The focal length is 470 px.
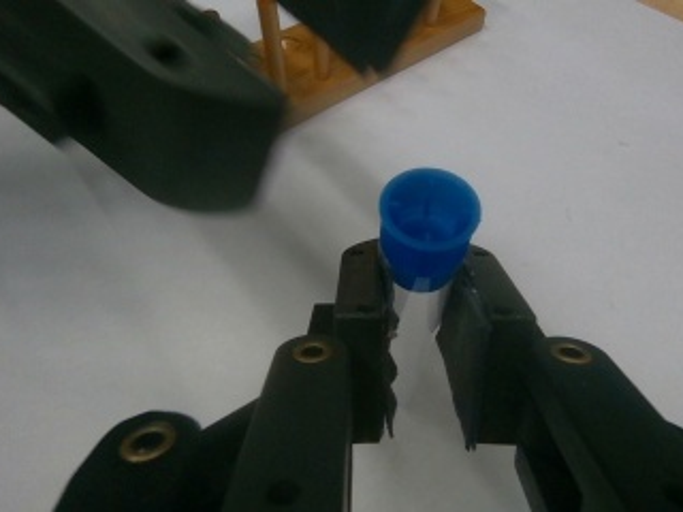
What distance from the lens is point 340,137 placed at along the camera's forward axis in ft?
0.90

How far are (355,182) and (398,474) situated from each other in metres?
0.15

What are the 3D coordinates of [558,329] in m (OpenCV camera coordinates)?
(0.098, 0.033, 0.204)

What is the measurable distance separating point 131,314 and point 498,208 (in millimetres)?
188

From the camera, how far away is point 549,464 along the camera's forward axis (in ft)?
0.21

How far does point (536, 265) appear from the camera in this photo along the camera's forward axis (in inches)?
8.75

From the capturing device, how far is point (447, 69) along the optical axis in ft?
1.00

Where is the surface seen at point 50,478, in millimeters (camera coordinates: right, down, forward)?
(-108, 83, 178)

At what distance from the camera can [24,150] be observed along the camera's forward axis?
277mm

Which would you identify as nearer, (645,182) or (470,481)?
(470,481)

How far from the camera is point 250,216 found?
0.24 meters

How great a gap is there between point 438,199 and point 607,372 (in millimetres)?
34

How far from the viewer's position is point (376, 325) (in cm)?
7.4

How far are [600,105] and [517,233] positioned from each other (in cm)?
12.2

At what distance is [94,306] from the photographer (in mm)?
219

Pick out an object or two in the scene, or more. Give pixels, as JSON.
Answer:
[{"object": "blue-capped tube", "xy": [427, 237]}]

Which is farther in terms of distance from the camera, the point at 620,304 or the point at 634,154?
the point at 634,154

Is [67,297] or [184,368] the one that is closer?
[184,368]
